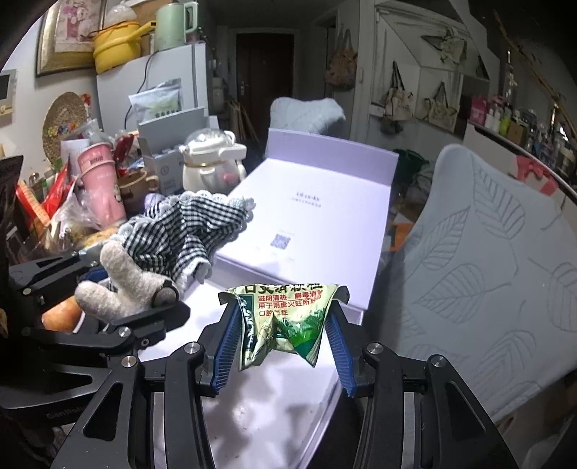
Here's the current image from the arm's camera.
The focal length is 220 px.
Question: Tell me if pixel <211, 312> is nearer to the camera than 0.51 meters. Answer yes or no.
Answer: yes

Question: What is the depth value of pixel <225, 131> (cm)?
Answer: approx. 32.8 centimeters

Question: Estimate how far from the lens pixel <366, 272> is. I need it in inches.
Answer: approx. 8.7 inches

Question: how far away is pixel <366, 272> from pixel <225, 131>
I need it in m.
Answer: approx. 0.306 meters

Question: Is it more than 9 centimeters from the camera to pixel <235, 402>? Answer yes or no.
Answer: yes

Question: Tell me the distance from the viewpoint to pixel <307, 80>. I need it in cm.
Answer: approx. 258.9 centimeters

